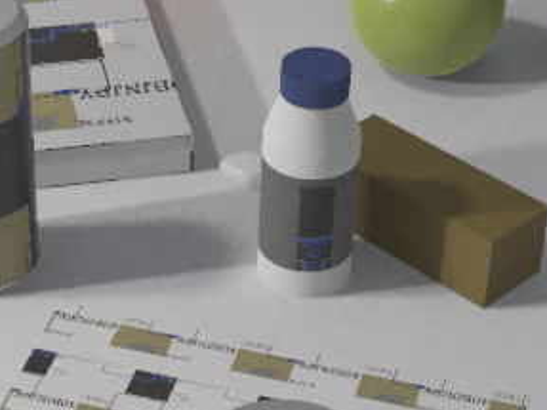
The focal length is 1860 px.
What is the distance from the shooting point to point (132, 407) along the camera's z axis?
778mm

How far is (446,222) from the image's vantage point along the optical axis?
0.836 meters

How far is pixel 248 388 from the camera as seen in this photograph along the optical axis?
0.791 meters

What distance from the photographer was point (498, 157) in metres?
0.941

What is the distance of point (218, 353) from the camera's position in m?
0.809

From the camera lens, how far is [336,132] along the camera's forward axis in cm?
79.9
